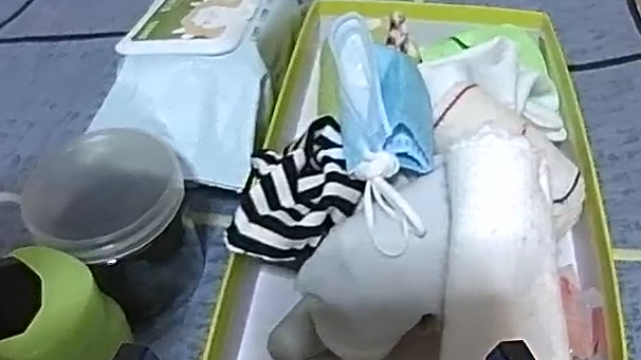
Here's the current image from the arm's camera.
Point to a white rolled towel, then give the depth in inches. [496, 230], 9 inches
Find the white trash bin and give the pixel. Not in view.
